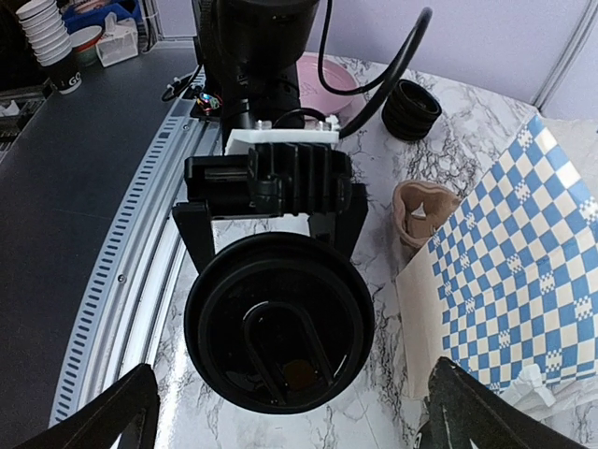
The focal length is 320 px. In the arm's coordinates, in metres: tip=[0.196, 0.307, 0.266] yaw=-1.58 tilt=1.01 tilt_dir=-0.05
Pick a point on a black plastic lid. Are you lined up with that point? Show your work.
Black plastic lid: at (278, 312)
Where the gripper would land if lowered vertically: (288, 390)
Error right in the picture: about -0.004 m
Error up in the picture: about 0.032 m
Picture right, in the arm's axes = (cos(yaw), sin(yaw)) = (cos(-1.58), sin(-1.58)) = (-0.009, -1.000)
Picture up, in the arm's axes = (-sin(yaw), cos(yaw)) = (1.000, -0.009)
Move = error right * picture right + error up * picture up = -0.004 * (-0.009, -1.000) + 0.032 * (1.000, -0.009) = (0.032, 0.004) m
Goal = tip + move = (0.196, 0.307) + (0.032, 0.004) = (0.228, 0.311) m
Length of the move = sqrt(0.032^2 + 0.004^2) = 0.032 m
Lined up (within 0.02 m)? 0.032 >= 0.02, so no
